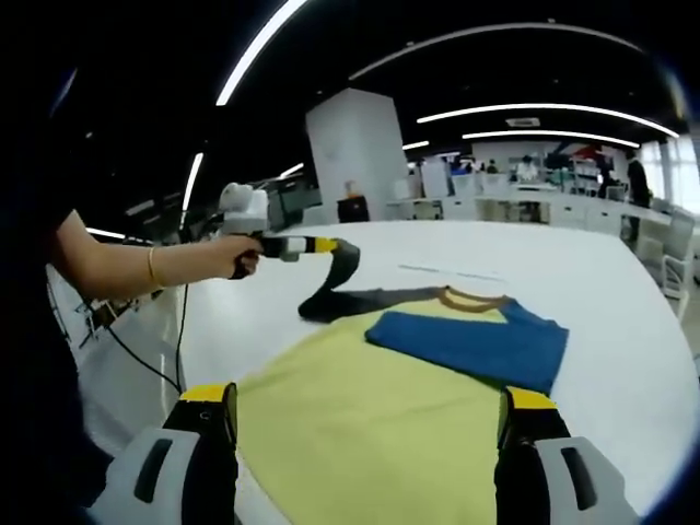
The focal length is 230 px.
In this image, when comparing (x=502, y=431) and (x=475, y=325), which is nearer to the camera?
(x=502, y=431)

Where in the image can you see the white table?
[611, 275]

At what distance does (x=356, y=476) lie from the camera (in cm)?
15.4

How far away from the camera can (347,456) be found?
176 millimetres

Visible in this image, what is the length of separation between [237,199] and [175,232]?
5.28 meters

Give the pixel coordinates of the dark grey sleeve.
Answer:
(334,287)

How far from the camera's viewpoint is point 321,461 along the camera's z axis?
17.3 cm

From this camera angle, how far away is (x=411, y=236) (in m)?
0.89

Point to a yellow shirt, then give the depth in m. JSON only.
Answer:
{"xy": [372, 421], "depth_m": 0.211}

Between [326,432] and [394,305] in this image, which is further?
[394,305]

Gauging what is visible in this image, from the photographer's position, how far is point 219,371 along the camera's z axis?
0.32 metres

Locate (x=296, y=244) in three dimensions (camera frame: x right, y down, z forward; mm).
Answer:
(-94, -53, 318)

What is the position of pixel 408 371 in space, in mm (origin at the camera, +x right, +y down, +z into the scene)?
(56, 110, 267)

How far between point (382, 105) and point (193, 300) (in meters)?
3.61

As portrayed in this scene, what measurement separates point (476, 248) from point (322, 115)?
3337mm

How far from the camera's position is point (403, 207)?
310.4cm

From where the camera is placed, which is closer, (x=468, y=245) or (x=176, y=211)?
(x=468, y=245)

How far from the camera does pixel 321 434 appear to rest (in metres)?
0.20

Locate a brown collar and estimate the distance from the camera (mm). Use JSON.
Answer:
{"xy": [474, 299], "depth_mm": 382}

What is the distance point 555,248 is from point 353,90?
3282 millimetres

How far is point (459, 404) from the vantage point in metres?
0.20
